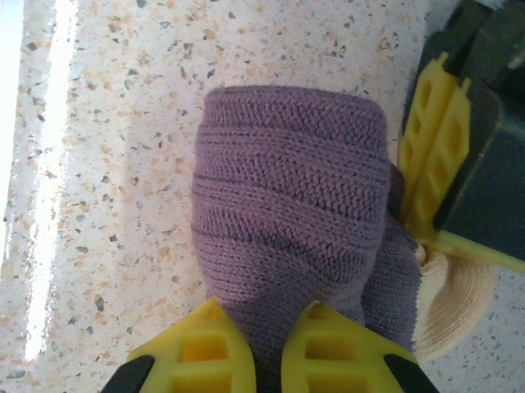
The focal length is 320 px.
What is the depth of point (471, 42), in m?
0.08
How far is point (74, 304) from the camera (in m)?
0.11
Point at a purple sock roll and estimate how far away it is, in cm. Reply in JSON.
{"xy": [291, 221], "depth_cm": 7.1}
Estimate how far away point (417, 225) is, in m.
0.10
